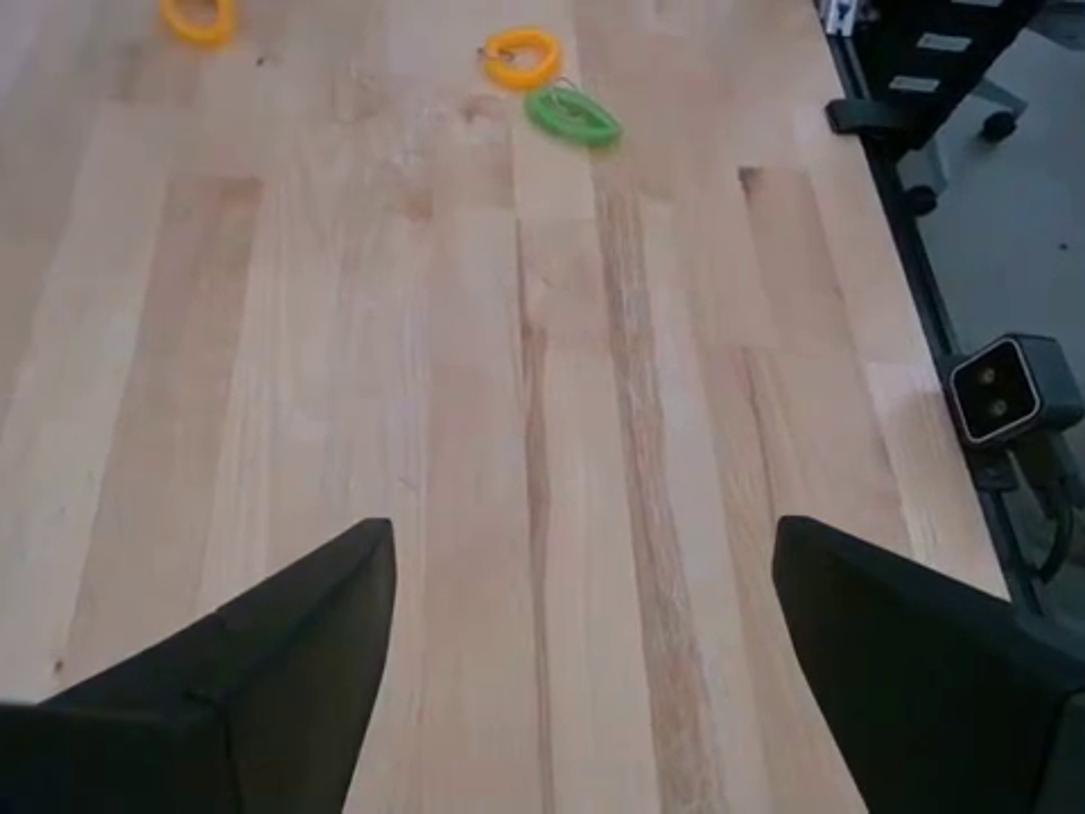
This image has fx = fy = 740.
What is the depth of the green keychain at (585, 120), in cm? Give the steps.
Real size ~ 6.1 cm
Endpoints: (528, 97), (620, 134)
Size in pixels = sqrt((620 - 528)**2 + (134 - 97)**2) = 99 px
Depth = focal length * real size / size in pixels = 740 * 6.1 / 99 = 45.6 cm
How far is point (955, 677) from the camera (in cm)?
6.8
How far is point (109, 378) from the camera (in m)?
0.335
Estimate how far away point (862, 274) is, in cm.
42.2
